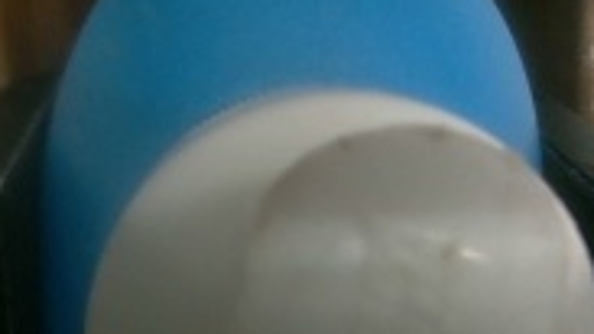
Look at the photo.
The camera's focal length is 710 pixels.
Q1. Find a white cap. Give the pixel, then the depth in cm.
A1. 352,306, 5.8 cm

